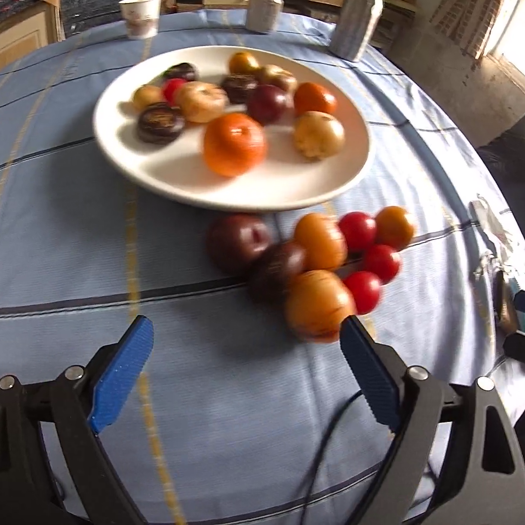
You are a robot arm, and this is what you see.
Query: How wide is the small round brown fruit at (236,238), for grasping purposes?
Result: 1.3 inches
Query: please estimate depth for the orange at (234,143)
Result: 6.6 inches
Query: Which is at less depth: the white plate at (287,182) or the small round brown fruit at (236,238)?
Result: The small round brown fruit
